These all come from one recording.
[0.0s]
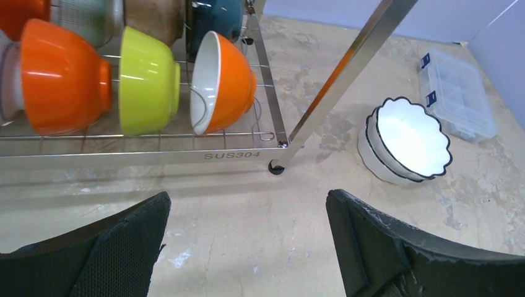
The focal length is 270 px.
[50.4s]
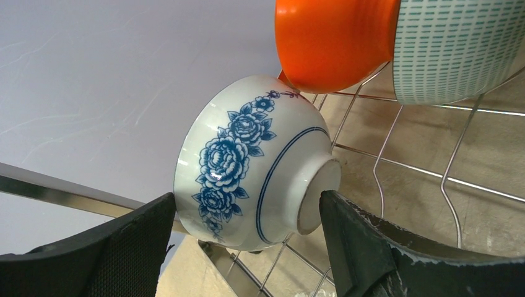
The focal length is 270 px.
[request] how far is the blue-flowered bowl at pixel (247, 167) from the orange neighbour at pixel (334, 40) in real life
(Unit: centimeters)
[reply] Approximately 9.1 cm
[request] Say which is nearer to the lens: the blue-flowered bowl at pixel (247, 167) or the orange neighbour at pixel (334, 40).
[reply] The blue-flowered bowl
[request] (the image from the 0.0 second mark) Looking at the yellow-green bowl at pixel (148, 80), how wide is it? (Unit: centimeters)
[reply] Approximately 5.9 cm
